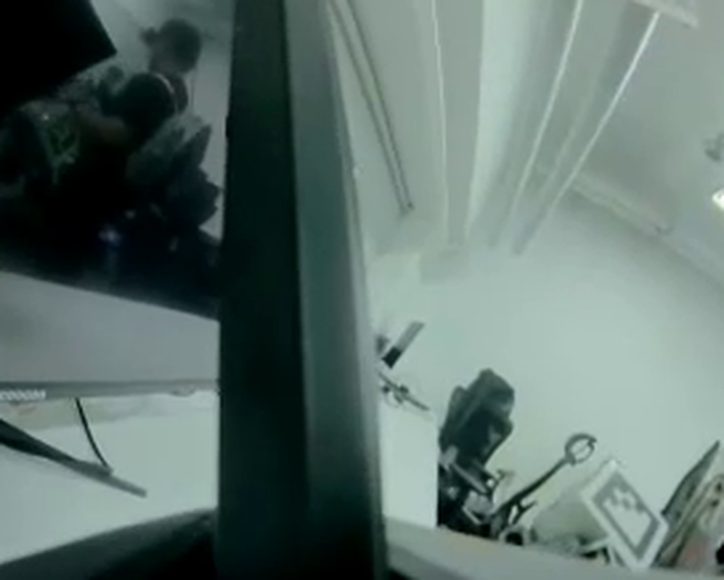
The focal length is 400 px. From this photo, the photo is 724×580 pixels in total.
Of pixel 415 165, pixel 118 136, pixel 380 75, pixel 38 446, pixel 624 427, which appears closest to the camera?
pixel 118 136

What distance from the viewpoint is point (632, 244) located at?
3156mm

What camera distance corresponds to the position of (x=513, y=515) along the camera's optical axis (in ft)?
6.558

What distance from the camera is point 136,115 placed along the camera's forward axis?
0.210 metres

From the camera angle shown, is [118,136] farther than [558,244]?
No

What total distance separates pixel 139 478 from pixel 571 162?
1.895 metres

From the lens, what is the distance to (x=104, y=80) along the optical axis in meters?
0.178

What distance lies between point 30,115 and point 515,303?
3.376 m

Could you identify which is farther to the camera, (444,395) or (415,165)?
(444,395)

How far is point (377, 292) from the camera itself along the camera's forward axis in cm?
252.4

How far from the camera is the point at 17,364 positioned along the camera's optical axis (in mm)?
213

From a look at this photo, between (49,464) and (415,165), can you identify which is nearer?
(49,464)

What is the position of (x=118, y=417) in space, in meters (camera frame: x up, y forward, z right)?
(-0.175, 0.458, -0.326)

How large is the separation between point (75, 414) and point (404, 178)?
207.1 centimetres

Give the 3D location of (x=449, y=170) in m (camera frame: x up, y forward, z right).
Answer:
(0.667, 2.253, 0.501)

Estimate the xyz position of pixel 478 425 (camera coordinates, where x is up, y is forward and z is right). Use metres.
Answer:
(-0.866, 2.556, 0.780)

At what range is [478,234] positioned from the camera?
3370 millimetres

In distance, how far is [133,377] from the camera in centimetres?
34.2

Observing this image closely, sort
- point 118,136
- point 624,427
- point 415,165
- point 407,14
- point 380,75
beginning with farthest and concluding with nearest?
point 624,427 → point 415,165 → point 380,75 → point 407,14 → point 118,136

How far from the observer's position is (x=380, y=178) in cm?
195.3

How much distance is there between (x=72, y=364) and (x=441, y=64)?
1477 millimetres

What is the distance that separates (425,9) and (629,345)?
9.800ft

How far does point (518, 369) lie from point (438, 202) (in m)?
1.516
